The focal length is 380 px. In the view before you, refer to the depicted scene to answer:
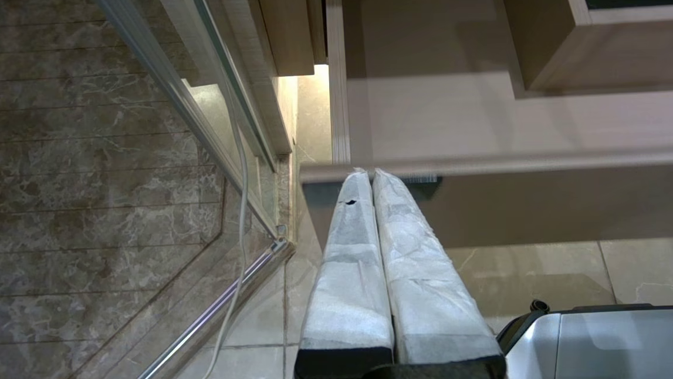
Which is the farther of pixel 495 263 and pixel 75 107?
pixel 75 107

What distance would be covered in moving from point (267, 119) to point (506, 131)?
35.7cm

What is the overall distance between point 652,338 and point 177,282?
2.209 feet

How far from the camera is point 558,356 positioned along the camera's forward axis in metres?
0.405

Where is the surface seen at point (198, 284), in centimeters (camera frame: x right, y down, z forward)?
(-24.4, 16.7, 64.9)

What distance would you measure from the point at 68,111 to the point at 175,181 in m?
0.302

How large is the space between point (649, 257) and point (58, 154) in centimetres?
114.9

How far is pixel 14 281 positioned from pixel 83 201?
0.175m

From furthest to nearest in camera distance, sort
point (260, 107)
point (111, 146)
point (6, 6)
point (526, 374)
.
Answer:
1. point (6, 6)
2. point (111, 146)
3. point (260, 107)
4. point (526, 374)

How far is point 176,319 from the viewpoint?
0.621 meters

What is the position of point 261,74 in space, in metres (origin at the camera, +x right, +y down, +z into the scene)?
(-0.105, -0.154, 0.518)

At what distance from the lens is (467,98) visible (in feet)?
1.684

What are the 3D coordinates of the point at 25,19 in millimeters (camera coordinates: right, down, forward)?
(-736, -401, 898)

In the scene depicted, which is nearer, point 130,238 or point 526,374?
point 526,374

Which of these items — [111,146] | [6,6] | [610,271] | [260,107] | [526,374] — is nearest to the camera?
[526,374]

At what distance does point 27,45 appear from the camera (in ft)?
2.850

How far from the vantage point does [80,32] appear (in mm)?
877

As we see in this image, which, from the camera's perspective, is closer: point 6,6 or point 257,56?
point 257,56

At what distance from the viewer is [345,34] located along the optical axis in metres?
0.554

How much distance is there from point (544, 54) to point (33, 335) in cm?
88.3

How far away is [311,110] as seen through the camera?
0.816 meters

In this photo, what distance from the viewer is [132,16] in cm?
22.3

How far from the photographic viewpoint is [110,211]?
0.704 meters
